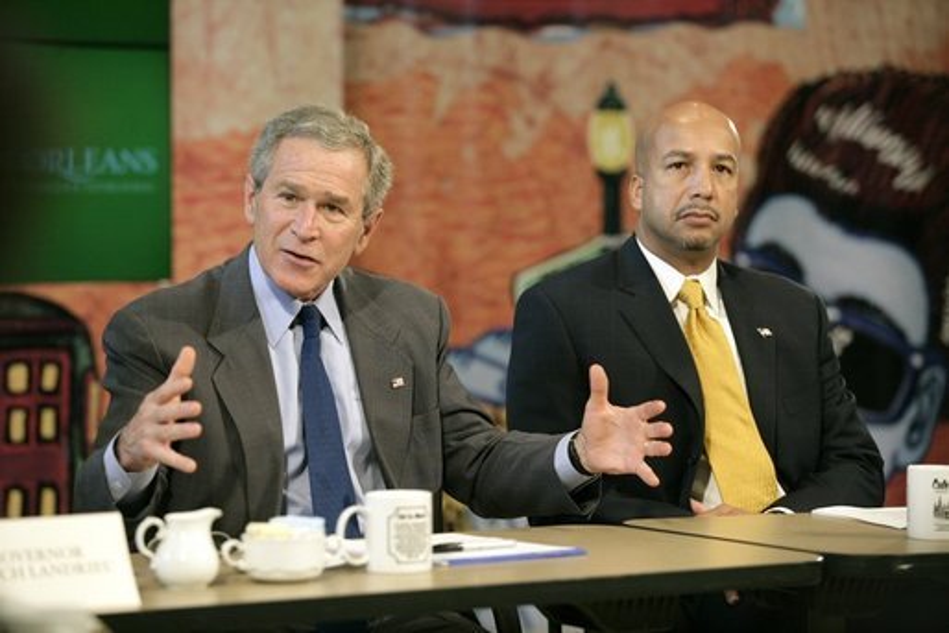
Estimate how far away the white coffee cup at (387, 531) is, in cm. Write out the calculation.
Opposite edges: (330, 544), (432, 544)
True size ≈ 14.4 cm
Size in the image = 432 − 330 = 102 px
Focal length ≈ 3100 px
Distance from the camera = focal length × true size ÷ size in the image = 3100 × 14.4 ÷ 102 = 437.6 cm
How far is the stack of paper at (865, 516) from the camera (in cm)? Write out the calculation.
Opposite edges: (812, 514), (907, 515)
True size ≈ 17.9 cm
Size in the image = √((907 − 812)² + (515 − 514)²) = 95 px
Distance from the camera = focal length × true size ÷ size in the image = 3100 × 17.9 ÷ 95 = 584.1 cm
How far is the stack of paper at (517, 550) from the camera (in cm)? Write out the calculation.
Opposite edges: (433, 549), (583, 550)
True size ≈ 23.0 cm
Size in the image = √((583 − 433)² + (550 − 549)²) = 150 px
Distance from the camera = focal length × true size ÷ size in the image = 3100 × 23.0 ÷ 150 = 475.3 cm
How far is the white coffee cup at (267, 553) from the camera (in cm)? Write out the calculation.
Opposite edges: (220, 552), (326, 547)
True size ≈ 14.4 cm
Size in the image = √((326 − 220)² + (552 − 547)²) = 106 px
Distance from the camera = focal length × true size ÷ size in the image = 3100 × 14.4 ÷ 106 = 421.1 cm
